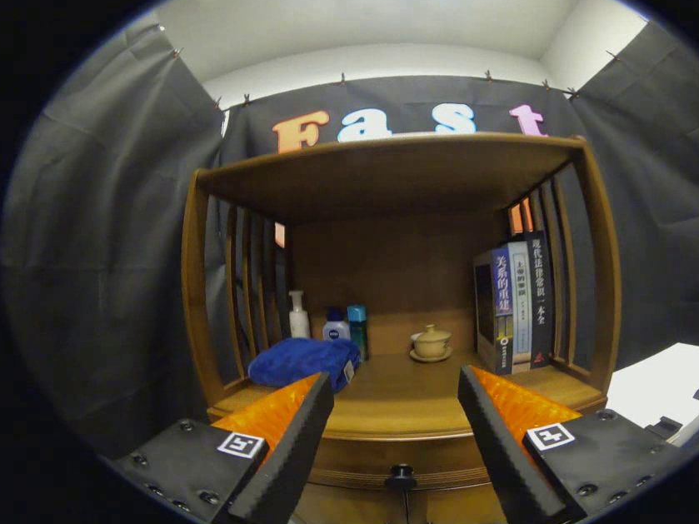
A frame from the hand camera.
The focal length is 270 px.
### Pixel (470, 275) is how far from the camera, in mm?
578 millimetres.

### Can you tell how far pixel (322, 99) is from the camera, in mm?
1248 millimetres.

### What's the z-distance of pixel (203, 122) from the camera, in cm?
114.9 centimetres.

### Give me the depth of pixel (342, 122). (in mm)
1177 millimetres.

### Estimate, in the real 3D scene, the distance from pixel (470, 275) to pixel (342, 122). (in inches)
41.9 inches.

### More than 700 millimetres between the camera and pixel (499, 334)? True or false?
False.

